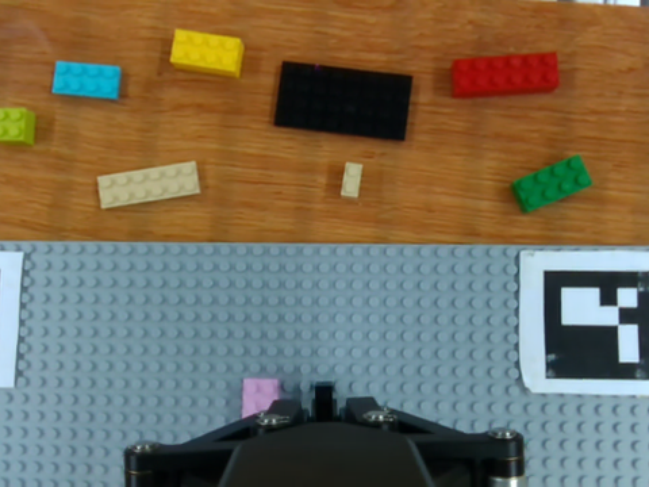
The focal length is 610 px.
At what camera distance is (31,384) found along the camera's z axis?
29.7 cm

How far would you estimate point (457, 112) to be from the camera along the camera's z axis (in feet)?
0.980

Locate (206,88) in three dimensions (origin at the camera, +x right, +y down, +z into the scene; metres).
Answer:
(-0.059, -0.077, 0.308)

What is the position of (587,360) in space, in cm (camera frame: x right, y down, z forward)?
(12.1, 5.4, 28.1)

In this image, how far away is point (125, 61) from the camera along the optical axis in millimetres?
311

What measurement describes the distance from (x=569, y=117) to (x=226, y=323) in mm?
193

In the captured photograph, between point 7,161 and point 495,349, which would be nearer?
point 495,349

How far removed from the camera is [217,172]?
11.93 inches

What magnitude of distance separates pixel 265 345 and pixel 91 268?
3.68 inches

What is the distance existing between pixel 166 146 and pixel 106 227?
0.165 ft

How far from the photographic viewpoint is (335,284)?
293mm

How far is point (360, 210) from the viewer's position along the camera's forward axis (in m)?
0.297

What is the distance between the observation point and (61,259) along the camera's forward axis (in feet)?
0.992

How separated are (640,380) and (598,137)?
11.5 cm

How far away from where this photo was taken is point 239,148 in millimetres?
304

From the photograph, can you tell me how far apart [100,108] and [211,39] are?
6.7 cm

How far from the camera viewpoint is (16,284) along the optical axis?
0.302 m

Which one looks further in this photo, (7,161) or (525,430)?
(7,161)

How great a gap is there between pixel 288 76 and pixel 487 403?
0.183 metres

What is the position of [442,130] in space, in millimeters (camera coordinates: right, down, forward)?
(58, -55, 298)
